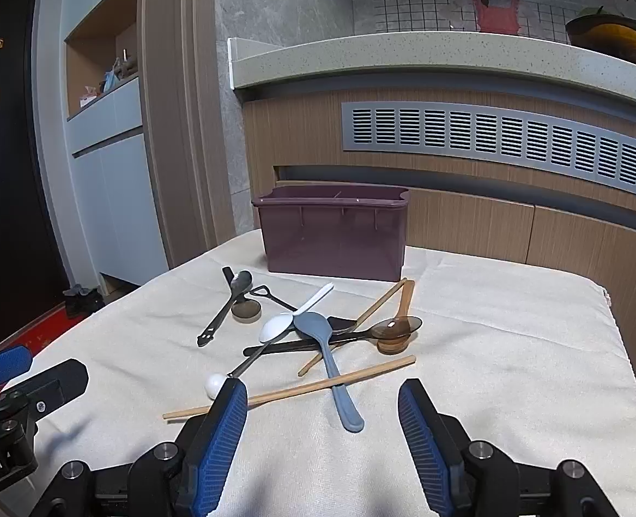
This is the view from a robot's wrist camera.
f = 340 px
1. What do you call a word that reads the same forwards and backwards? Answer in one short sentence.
It is called a palindrome.
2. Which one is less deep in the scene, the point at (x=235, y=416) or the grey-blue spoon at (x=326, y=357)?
point at (x=235, y=416)
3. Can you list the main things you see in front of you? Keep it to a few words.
Spoons, chopsticks, a purple container, a pale cloth, gripper fingers, cabinets, a countertop
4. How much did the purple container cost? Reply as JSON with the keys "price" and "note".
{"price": null, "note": "The photo doesn't show what the container cost."}
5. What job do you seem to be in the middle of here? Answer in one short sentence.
I seem to be tidying up loose utensils, perhaps by putting them in the container.
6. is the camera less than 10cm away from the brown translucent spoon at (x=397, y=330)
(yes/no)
No.
